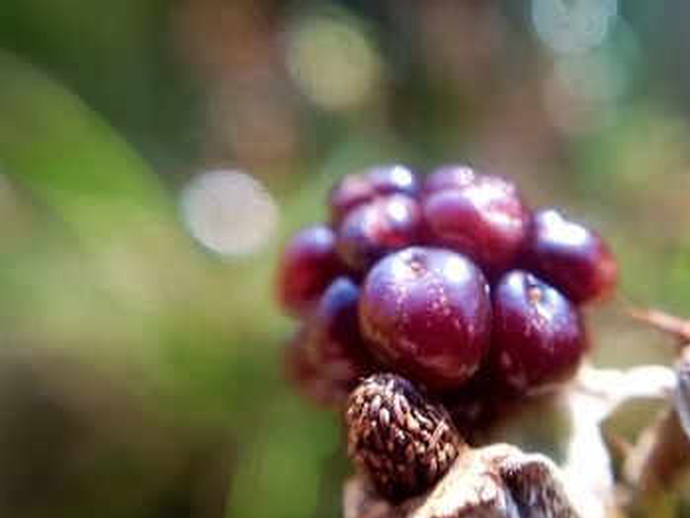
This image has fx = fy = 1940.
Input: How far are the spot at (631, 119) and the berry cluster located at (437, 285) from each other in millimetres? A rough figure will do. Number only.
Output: 30
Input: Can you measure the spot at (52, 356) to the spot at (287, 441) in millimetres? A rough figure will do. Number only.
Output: 12
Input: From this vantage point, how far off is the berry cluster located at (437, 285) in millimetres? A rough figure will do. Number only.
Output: 69
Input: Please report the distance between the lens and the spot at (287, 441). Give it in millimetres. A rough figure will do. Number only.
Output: 84
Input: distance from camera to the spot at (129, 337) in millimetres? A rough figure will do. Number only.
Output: 87
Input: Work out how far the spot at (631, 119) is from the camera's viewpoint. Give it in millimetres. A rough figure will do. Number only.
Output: 96
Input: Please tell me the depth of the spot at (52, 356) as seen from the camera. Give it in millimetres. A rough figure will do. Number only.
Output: 87
